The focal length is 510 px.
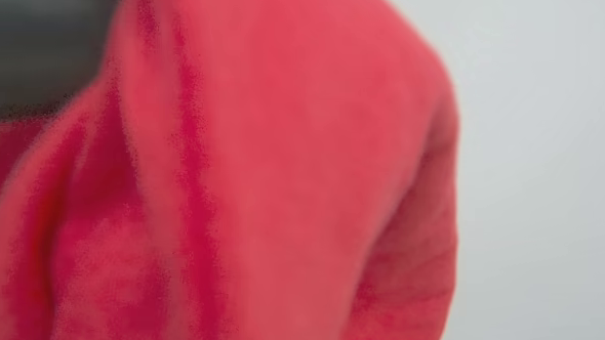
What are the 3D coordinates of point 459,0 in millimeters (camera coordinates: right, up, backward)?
(163, 179, -586)

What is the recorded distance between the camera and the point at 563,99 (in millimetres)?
553

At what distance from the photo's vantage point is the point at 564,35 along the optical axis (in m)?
0.541

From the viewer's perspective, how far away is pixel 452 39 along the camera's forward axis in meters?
0.599

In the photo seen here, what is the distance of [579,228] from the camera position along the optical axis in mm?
570

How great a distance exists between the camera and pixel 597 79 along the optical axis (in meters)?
0.533

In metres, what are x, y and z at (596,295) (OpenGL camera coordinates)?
(0.315, -0.137, -0.575)

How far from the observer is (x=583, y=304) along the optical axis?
0.585 meters

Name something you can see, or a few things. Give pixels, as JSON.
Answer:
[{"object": "clothing", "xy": [200, 184]}]

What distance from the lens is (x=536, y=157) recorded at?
22.81 inches

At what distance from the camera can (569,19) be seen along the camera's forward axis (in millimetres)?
536
